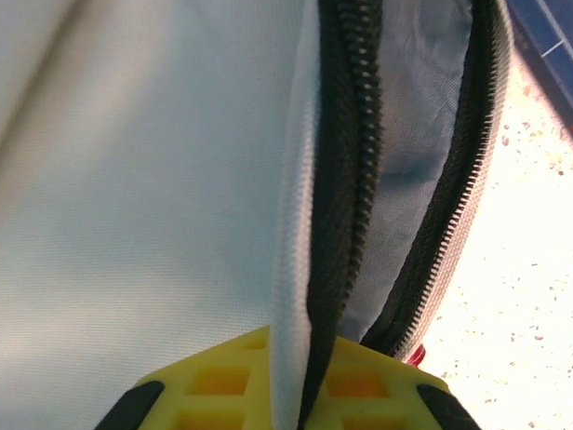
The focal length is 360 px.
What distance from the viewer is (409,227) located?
0.488 ft

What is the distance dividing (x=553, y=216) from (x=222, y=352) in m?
0.154

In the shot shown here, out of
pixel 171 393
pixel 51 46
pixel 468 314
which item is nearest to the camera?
pixel 171 393

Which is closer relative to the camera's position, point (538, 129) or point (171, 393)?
point (171, 393)

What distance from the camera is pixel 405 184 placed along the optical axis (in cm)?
14.7

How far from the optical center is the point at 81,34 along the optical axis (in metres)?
0.131

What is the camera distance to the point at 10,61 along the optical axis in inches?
4.80

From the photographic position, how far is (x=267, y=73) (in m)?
0.137

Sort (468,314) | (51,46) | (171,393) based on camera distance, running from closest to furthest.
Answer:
1. (171,393)
2. (51,46)
3. (468,314)

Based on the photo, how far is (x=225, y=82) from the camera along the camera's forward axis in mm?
138

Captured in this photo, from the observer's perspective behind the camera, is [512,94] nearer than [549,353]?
Yes

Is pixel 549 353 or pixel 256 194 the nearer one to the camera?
pixel 256 194

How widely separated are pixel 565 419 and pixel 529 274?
0.254 feet

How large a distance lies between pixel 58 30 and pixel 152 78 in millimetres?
35

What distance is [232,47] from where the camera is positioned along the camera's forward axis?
13.7cm

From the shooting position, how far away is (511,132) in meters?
0.149

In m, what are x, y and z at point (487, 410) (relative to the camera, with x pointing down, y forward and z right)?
(0.095, 0.176, 0.098)

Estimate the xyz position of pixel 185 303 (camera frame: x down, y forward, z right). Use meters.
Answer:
(0.034, 0.139, -0.039)

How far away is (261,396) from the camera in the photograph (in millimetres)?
60

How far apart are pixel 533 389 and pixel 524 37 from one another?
15.7cm

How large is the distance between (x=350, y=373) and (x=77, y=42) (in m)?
0.144

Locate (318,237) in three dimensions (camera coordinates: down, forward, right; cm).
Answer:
(0.4, 6.4, 0.6)
